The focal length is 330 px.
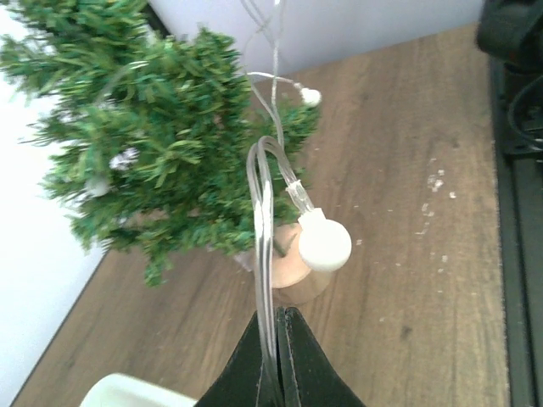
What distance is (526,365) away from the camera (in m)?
0.289

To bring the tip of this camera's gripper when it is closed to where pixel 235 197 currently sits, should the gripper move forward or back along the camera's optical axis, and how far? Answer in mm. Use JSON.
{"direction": "forward", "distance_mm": 172}

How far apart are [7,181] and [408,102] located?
0.729m

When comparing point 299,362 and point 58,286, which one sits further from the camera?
point 58,286

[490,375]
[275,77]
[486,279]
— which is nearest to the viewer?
[490,375]

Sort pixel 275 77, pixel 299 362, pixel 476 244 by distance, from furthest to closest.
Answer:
pixel 275 77 > pixel 476 244 > pixel 299 362

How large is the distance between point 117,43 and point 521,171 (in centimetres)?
44.2

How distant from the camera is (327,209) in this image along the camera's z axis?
50.2cm

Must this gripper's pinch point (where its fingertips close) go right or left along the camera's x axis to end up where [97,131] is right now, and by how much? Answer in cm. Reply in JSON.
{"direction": "left", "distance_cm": 11.3}

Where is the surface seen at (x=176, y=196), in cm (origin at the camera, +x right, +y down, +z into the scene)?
(-7.6, -0.8, 25.6)

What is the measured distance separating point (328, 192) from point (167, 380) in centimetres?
35.4

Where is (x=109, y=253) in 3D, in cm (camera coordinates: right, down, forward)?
(-35.4, 10.0, 70.9)

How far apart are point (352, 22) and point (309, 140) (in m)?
0.329

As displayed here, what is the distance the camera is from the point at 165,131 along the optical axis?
0.214m

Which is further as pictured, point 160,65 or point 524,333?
point 524,333

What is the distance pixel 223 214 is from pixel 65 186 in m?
0.112

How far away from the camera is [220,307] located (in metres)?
0.485

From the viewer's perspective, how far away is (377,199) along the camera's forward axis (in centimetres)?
47.0

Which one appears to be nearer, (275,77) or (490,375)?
(490,375)

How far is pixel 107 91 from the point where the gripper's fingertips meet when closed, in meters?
0.201

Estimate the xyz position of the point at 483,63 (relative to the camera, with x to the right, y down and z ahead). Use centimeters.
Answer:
(33.9, -23.3, 53.4)

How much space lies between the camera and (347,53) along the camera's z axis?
799 millimetres

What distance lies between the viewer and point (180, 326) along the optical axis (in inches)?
19.56

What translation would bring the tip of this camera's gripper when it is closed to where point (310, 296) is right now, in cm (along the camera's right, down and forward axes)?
(4.4, 7.8, 32.0)

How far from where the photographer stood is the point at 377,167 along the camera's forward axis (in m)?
0.506

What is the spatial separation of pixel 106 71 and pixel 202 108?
67 millimetres

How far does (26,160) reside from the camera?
62.7 cm
